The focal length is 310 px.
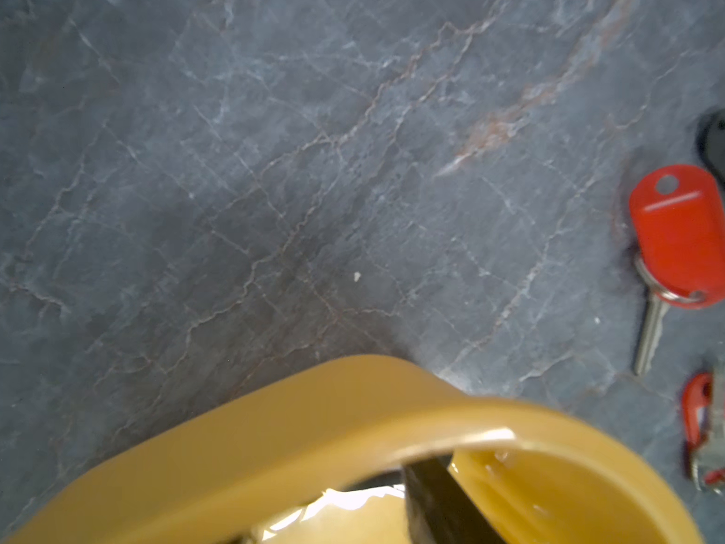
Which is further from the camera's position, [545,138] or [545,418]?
[545,138]

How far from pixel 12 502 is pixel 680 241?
0.773 feet

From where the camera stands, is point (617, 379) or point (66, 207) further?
point (617, 379)

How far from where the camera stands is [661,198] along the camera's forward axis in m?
0.13

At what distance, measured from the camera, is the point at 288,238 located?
0.326 feet

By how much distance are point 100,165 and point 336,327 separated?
8.5cm

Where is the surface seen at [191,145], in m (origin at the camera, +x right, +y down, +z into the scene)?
(-0.052, -0.036, 0.090)

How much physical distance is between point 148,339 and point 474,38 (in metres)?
0.14

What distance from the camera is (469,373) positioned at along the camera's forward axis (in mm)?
120

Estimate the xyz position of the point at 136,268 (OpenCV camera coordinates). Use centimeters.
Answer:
(-6.9, -0.1, 8.8)

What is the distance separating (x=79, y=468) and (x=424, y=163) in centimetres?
14.4

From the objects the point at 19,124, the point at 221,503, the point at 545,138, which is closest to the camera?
the point at 221,503

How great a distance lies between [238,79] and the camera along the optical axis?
92 mm

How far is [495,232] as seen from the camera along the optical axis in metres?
0.12

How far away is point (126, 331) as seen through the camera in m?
0.09

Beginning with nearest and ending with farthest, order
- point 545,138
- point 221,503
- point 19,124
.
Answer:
point 221,503 < point 19,124 < point 545,138

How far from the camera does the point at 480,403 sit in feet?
0.15

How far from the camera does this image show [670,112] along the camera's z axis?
0.14 meters

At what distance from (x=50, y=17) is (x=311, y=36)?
2.87 inches

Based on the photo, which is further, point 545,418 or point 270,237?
point 270,237

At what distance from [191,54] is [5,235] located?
0.238ft

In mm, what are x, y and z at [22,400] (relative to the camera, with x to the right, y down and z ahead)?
(-102, 36, 82)

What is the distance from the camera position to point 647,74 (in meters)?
0.13
